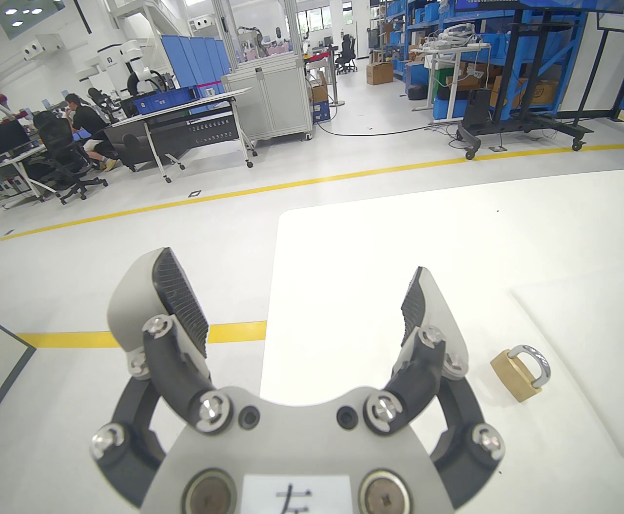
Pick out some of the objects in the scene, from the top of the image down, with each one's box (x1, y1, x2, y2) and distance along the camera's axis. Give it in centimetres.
1. blue plastic bin: [424, 1, 439, 21], 269.7 cm
2. blue plastic bin: [414, 8, 425, 23], 320.0 cm
3. black rolling stand: [457, 10, 593, 160], 206.8 cm
4. black office chair: [335, 35, 357, 74], 513.0 cm
5. white folding table: [412, 43, 491, 125], 251.0 cm
6. cardboard box: [367, 62, 393, 85], 457.2 cm
7. cardboard box: [311, 71, 328, 104], 328.3 cm
8. cardboard box: [490, 75, 558, 108], 211.1 cm
9. blue plastic bin: [134, 86, 201, 114], 249.3 cm
10. blue plastic bin: [433, 96, 468, 119], 258.6 cm
11. blue plastic bin: [312, 101, 330, 122], 342.3 cm
12. black office chair: [33, 111, 108, 204], 271.1 cm
13. white folding table: [260, 171, 624, 514], 37.3 cm
14. brass padlock: [490, 345, 551, 402], 21.5 cm

